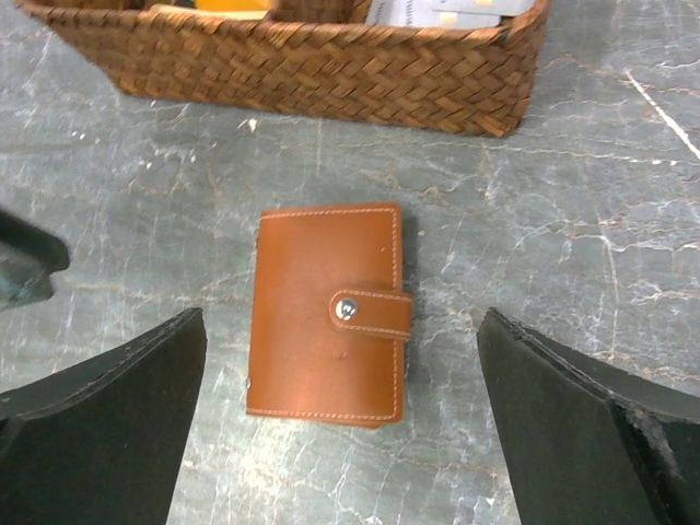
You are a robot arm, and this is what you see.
Q: What does the card holder at pixel (330, 301) measure across?
[A] 11.6 centimeters [B] 8.0 centimeters
A: B
